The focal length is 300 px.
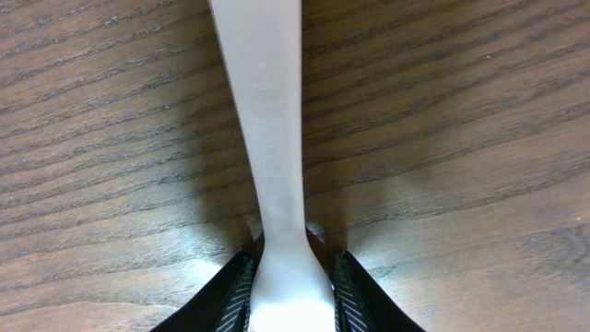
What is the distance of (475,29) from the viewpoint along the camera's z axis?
0.072m

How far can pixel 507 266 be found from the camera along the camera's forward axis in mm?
95

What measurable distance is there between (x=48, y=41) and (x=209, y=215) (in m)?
0.062

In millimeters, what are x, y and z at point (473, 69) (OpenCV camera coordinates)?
(46, -24, 75)

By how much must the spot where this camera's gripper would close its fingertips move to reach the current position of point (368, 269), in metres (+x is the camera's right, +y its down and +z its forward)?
(0.025, -0.001, 0.002)

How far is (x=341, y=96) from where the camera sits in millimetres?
78

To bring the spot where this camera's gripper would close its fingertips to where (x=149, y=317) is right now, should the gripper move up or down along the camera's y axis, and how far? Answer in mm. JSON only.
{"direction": "down", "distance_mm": 20}

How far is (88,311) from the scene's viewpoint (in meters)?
0.106

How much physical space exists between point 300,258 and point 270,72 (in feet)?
0.176

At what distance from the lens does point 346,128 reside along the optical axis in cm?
8.1

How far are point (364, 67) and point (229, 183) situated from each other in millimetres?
49

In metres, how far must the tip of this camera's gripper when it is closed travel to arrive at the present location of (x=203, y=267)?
0.029

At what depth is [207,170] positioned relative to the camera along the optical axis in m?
0.086

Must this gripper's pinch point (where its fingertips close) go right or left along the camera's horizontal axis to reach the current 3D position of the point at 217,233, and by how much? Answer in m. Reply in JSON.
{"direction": "left", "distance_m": 0.023}

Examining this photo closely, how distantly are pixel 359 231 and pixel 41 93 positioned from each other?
0.319 ft

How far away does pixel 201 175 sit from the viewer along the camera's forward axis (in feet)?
0.285

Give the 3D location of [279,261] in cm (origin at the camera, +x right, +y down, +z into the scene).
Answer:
(-0.4, 2.9, 8.9)

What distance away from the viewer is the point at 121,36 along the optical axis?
0.244 feet

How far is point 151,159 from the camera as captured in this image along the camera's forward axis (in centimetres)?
8.5

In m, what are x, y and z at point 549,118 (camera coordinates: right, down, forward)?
(0.068, -0.012, 0.078)

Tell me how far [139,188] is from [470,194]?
3.84 inches
